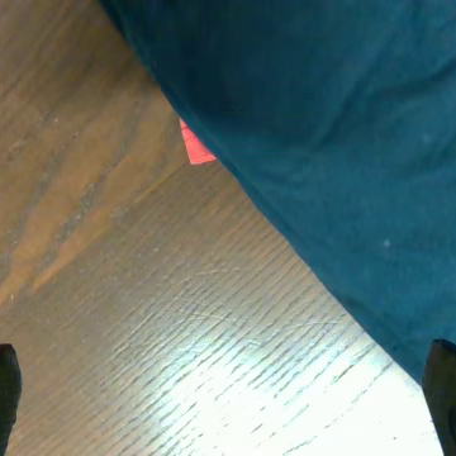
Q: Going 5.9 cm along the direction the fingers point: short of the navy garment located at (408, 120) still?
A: Yes.
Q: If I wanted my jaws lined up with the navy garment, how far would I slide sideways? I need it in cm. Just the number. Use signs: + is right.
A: 9.3
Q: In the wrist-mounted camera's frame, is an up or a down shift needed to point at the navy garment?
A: up
